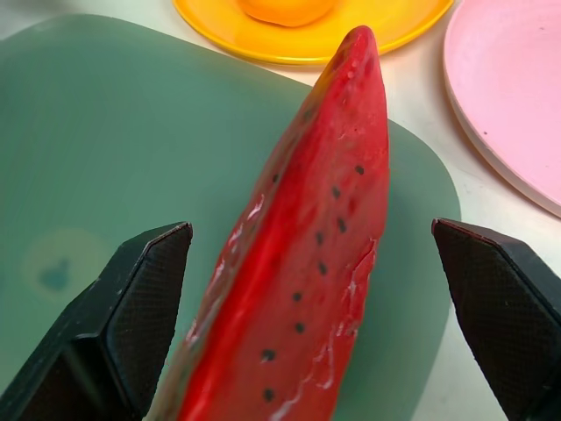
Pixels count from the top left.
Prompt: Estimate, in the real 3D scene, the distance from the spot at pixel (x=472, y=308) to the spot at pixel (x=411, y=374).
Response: Roughly 6.1 cm in a straight line.

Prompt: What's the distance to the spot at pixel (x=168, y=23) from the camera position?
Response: Depth: 24.4 cm.

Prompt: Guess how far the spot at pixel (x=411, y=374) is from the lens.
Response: Looks like 12.8 cm.

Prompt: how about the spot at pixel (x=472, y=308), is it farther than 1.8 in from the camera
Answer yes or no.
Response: Yes.

